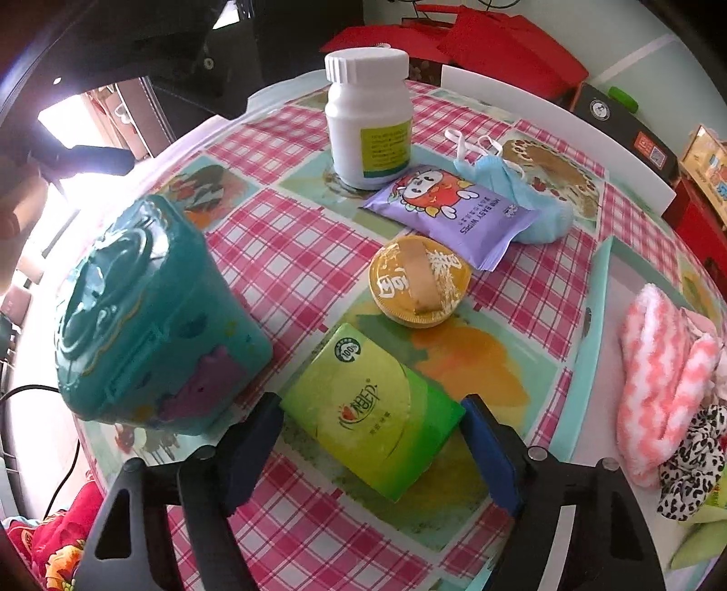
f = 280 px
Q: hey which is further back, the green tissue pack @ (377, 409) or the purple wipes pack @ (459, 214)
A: Seen from the camera, of the green tissue pack @ (377, 409) and the purple wipes pack @ (459, 214) the further one is the purple wipes pack.
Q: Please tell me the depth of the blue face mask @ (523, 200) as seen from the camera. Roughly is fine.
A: Seen from the camera, the blue face mask @ (523, 200) lies at a depth of 16 centimeters.
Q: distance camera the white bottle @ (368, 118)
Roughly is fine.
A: The z-distance from the camera to the white bottle @ (368, 118) is 13 centimeters.
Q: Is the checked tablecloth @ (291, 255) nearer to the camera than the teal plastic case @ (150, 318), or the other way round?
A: The teal plastic case @ (150, 318) and the checked tablecloth @ (291, 255) differ in depth, and the closer of them is the teal plastic case.
